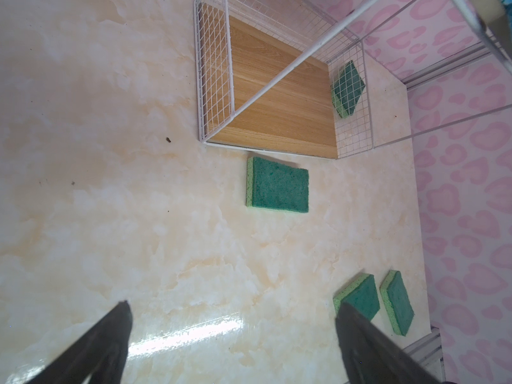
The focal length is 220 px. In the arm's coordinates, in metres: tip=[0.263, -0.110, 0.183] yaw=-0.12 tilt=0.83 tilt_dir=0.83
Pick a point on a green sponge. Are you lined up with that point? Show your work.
Green sponge: pixel (277, 183)
Spot straight below the gripper: (149, 264)
Error right in the picture ~ 0.173 m
Error up in the picture ~ 0.100 m
Picture right, in the arm's axes = (cos(yaw), sin(yaw)) = (cos(-0.12), sin(-0.12)) = (0.993, -0.120)
Picture up, in the arm's axes = (-sin(yaw), cos(yaw)) = (0.120, 0.993)
Move = error right * picture right + error up * picture up = 0.173 * (0.993, -0.120) + 0.100 * (0.120, 0.993) = (0.184, 0.079) m
New position = tip + move = (0.263, -0.110) + (0.184, 0.079) = (0.447, -0.031) m
Distance to move = sqrt(0.184**2 + 0.079**2) = 0.200 m
Lined up (within 0.02 m)? 0.200 >= 0.02, so no
